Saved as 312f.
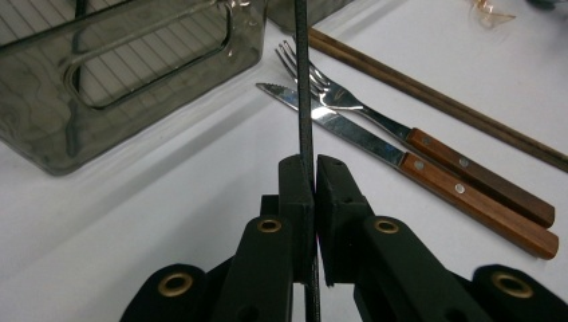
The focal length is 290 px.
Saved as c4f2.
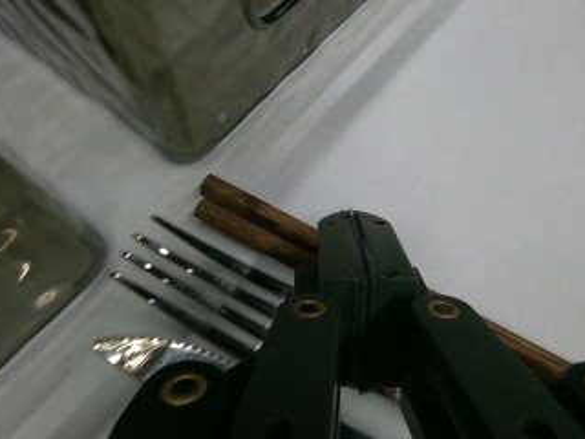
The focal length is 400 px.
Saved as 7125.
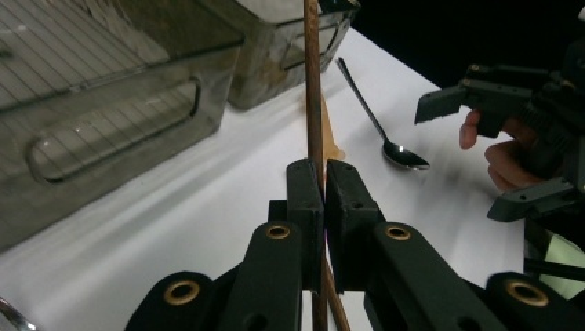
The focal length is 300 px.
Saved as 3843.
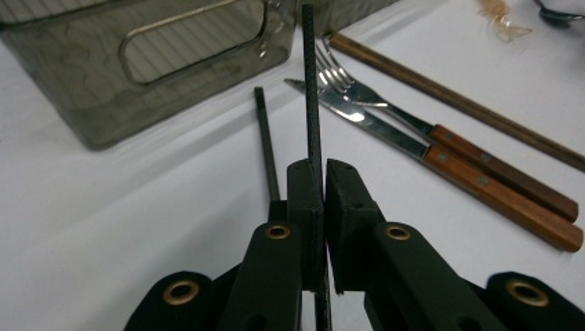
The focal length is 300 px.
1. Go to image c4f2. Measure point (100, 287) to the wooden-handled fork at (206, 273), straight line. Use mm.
30
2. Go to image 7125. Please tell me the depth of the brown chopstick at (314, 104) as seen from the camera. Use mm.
116
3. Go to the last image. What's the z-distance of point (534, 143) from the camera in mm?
218
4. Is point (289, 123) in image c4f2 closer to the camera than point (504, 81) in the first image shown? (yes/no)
yes
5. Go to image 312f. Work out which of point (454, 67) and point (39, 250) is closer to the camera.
point (39, 250)
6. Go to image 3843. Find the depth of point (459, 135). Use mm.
200
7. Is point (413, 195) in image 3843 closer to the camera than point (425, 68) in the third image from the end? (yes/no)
no
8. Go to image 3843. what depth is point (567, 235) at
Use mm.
170
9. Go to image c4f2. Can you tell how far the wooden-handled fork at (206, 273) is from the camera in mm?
116
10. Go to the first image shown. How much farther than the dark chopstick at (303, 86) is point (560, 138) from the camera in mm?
107
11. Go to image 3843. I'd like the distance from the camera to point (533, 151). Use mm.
218
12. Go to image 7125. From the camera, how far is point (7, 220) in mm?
122
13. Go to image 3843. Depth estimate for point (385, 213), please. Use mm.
172
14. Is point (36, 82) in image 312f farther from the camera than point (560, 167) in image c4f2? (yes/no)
no
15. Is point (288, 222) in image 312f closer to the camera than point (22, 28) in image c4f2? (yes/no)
yes
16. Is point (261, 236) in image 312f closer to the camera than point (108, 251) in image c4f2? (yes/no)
yes
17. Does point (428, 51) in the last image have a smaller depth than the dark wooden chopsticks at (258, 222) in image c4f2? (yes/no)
no
